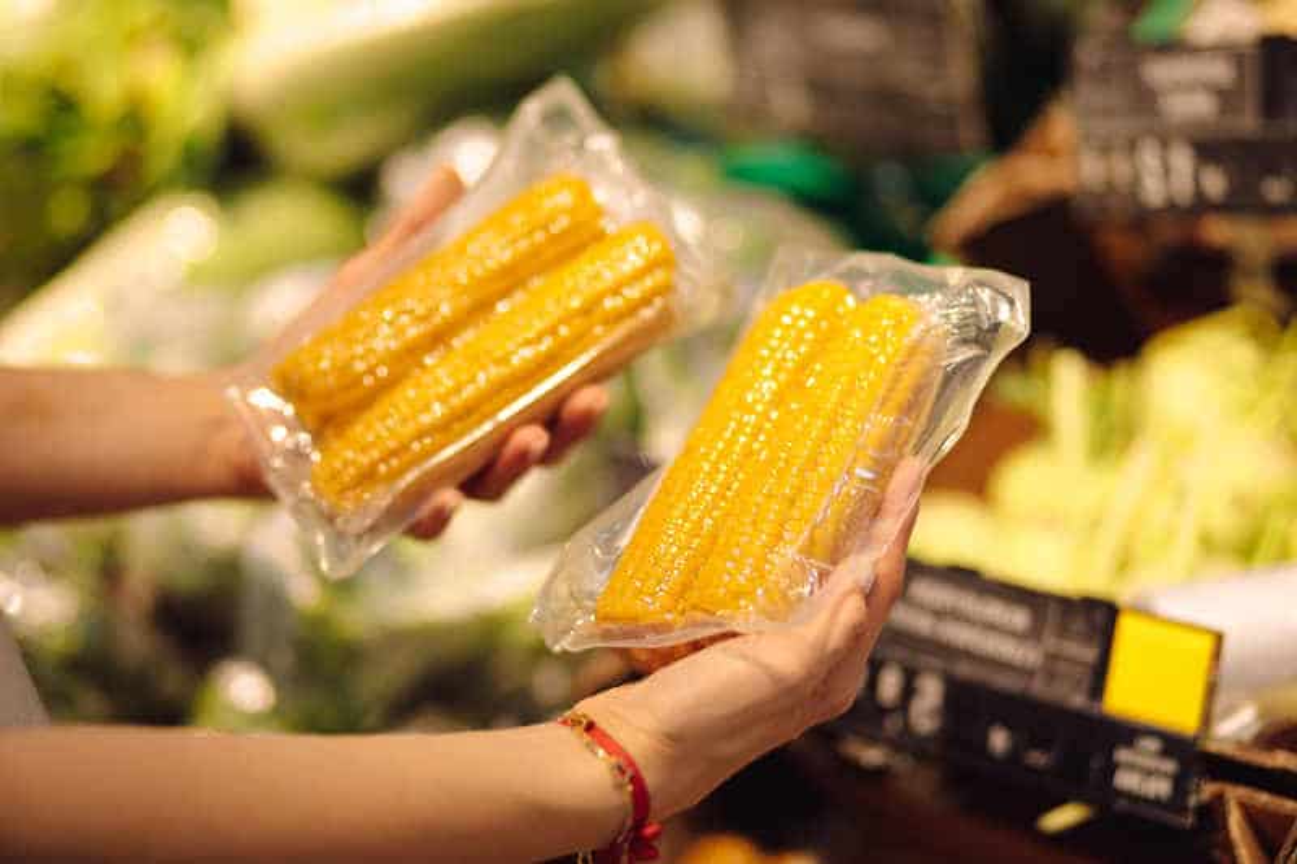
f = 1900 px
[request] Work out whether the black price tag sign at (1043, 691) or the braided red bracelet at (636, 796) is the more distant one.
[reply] the black price tag sign
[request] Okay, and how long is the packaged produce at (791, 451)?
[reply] approx. 215 millimetres
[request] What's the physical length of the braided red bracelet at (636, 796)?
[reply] approx. 54 millimetres
